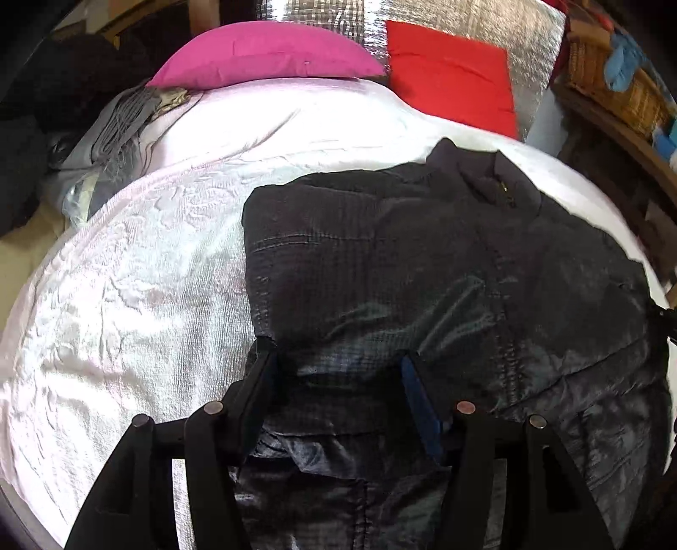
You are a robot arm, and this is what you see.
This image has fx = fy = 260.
Find out if the white bedspread at (127, 305) is farther than 36 cm from the camera
Write 1 for yes and 0 for no. 0
Looking at this photo, would you say the spot at pixel (186, 281) is nearer to the camera than the spot at pixel (534, 350)? Write 1 for yes and 0 for no. 0
closest to cam between the spot at pixel (161, 195) and the spot at pixel (145, 232)? The spot at pixel (145, 232)
Looking at this photo, what's the depth of the spot at pixel (221, 142)? (Unit: centimetres) 34.6 cm
